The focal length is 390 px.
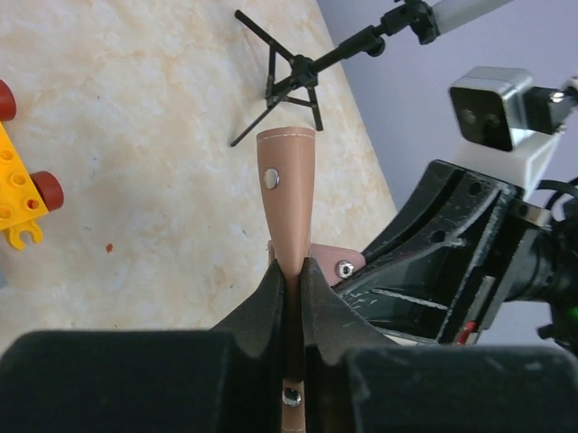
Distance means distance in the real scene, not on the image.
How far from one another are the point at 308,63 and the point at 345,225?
23.1 centimetres

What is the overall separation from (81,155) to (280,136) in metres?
0.234

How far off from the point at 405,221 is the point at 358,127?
0.469m

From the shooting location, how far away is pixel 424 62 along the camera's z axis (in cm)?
65.5

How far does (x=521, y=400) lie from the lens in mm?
30

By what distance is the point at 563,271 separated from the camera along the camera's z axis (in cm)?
25.1

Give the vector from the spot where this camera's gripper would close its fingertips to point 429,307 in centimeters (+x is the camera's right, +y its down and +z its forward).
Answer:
(8.0, 3.4, 7.8)

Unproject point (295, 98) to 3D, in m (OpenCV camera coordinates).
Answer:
(0.010, -0.165, 0.547)

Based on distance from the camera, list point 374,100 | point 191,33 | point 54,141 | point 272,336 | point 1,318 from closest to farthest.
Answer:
point 272,336 < point 1,318 < point 54,141 < point 191,33 < point 374,100

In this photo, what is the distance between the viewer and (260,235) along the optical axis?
42.7 centimetres

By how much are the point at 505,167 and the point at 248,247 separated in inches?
10.14

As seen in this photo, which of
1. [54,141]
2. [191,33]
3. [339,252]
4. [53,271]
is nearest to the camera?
[339,252]

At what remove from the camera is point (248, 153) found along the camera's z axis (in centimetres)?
44.4

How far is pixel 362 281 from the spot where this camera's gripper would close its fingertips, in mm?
70

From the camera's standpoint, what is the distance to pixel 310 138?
0.130 m

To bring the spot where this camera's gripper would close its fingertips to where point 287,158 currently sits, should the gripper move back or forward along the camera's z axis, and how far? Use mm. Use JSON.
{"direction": "back", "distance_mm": 24}

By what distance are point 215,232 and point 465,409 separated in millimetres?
361

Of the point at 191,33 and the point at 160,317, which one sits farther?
the point at 191,33

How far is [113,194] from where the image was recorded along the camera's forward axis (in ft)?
1.021

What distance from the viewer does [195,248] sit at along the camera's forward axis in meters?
0.359

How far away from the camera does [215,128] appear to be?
41.3 cm

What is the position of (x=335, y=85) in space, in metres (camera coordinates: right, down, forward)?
(0.077, -0.218, 0.644)

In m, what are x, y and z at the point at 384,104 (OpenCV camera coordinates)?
(0.175, -0.207, 0.714)

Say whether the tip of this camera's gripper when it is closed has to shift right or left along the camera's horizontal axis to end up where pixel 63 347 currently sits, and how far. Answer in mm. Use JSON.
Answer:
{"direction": "left", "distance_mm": 22}

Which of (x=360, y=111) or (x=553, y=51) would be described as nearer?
(x=553, y=51)

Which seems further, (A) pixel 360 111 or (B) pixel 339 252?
(A) pixel 360 111

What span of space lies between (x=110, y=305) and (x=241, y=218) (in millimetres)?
161
